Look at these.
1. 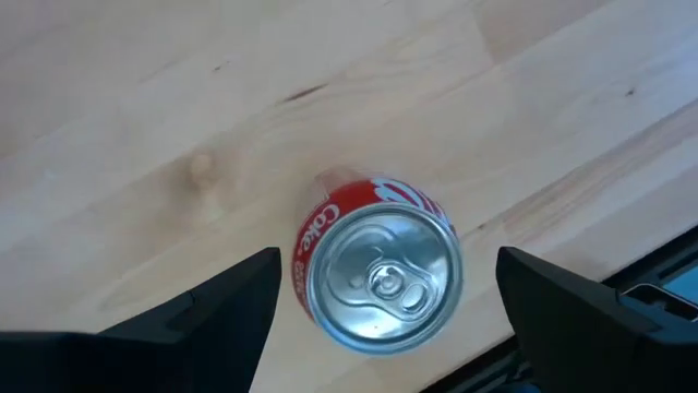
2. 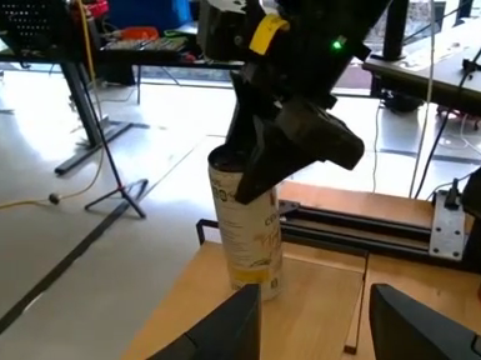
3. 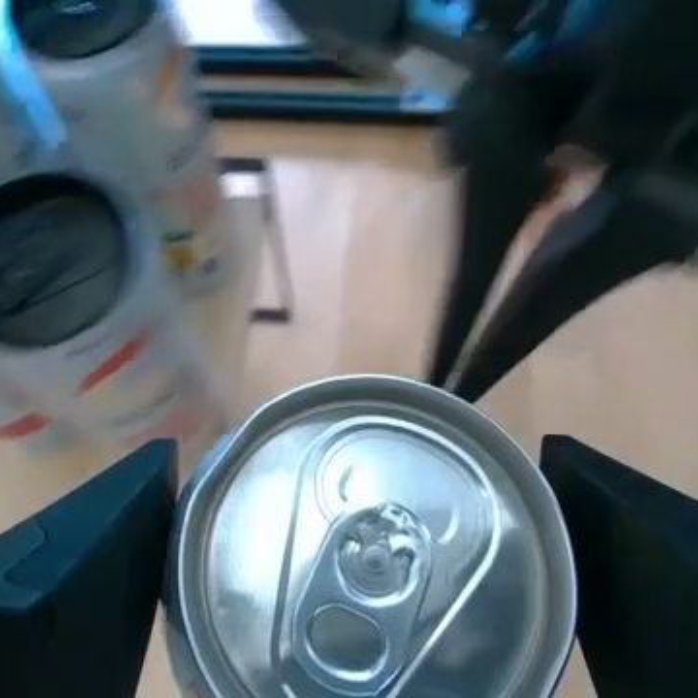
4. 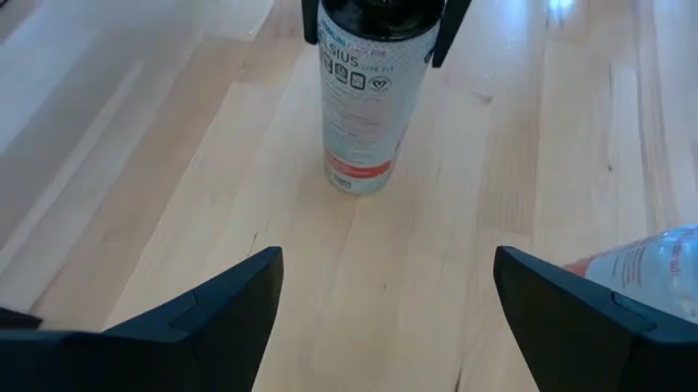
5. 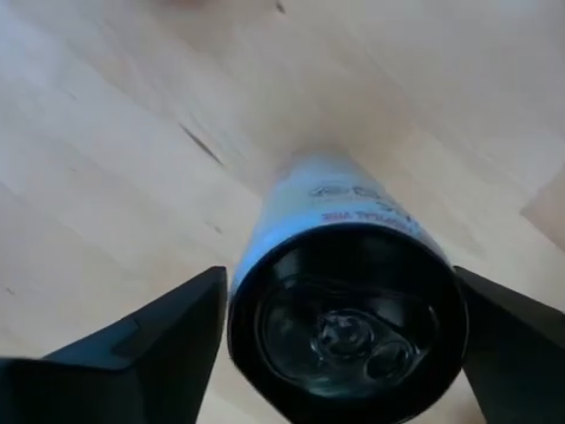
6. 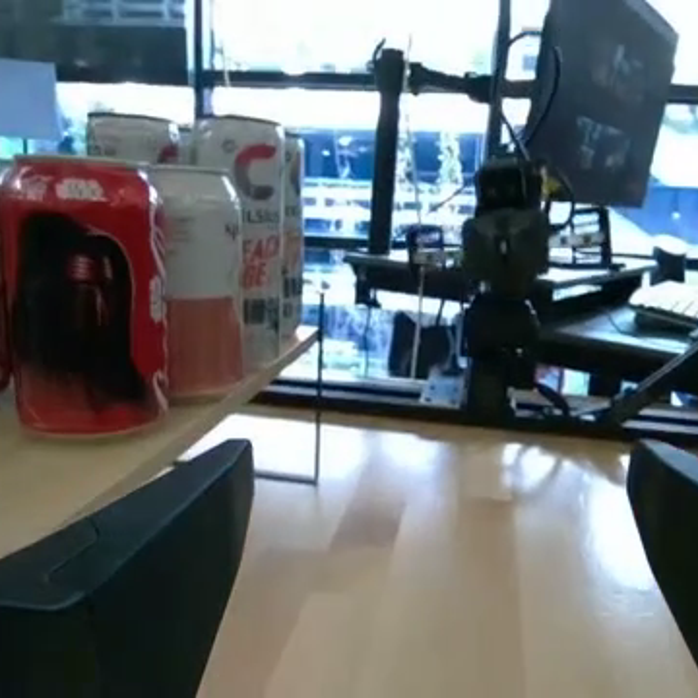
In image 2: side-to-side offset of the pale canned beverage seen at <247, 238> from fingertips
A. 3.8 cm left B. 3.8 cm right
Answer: A
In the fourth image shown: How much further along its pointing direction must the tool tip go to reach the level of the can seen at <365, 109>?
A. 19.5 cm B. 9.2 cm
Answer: B
